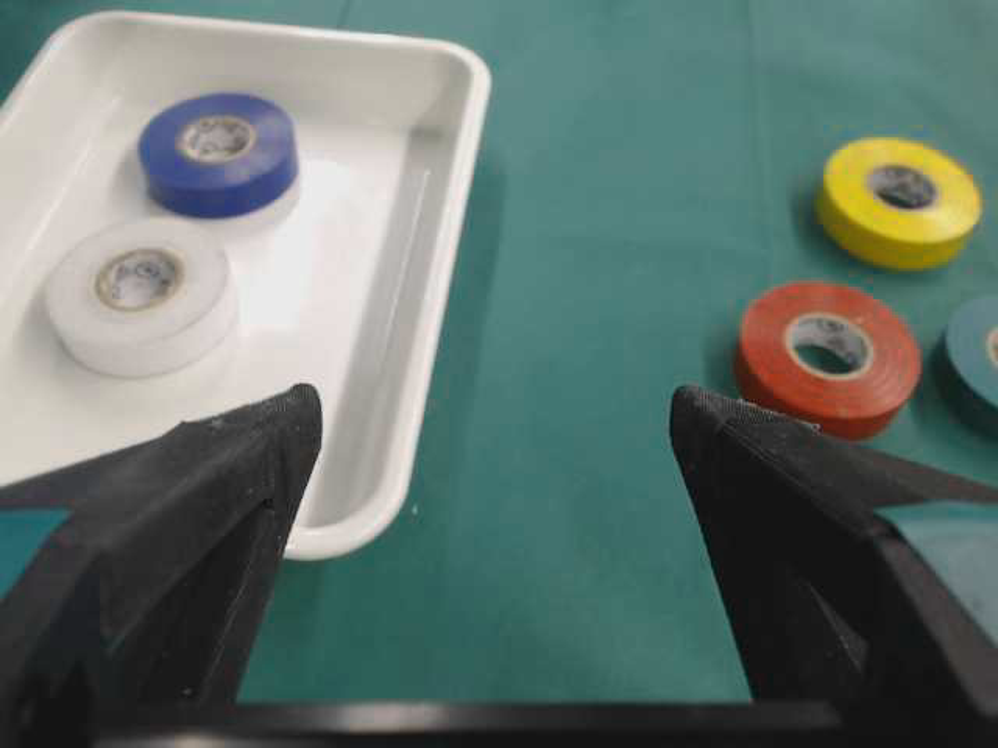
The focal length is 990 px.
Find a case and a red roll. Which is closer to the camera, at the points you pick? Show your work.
Case: pixel (438, 187), depth ≈ 46.8 cm
Red roll: pixel (772, 351), depth ≈ 41.5 cm
Comparison: 41.5 < 46.8
Closer to the camera: red roll
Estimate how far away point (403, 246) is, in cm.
47.2
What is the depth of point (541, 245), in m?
0.475
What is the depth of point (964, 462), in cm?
40.5
